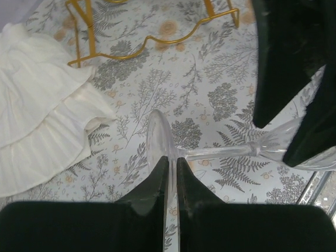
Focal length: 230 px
- Where along the depth axis is point (47, 23), counting from the camera, in meters? Round it. Return JSON.
- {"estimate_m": 0.55}
- Depth to point (140, 94), please. Answer in meters. Round it. Return JSON.
- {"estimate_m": 0.45}
- Could you estimate how far point (327, 71) is from the camera, in meters? Round it. Return JSON.
- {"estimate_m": 0.10}
- How far away from the viewer does point (200, 33) sit, in meters? Round it. Return JSON.
- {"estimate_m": 0.46}
